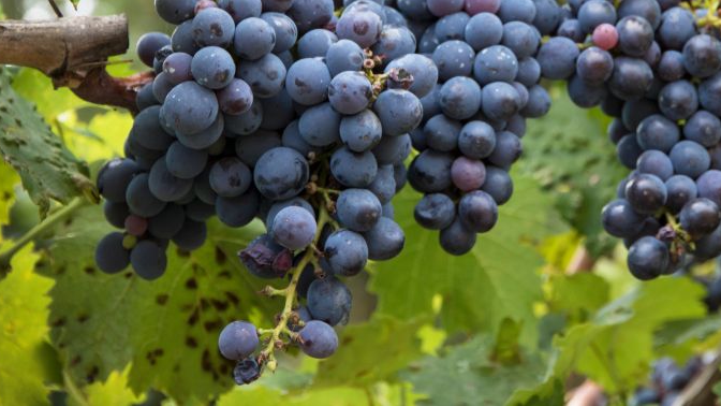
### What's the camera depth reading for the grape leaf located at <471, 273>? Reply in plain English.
From the viewpoint of this photo, the grape leaf located at <471, 273> is 0.754 m away.

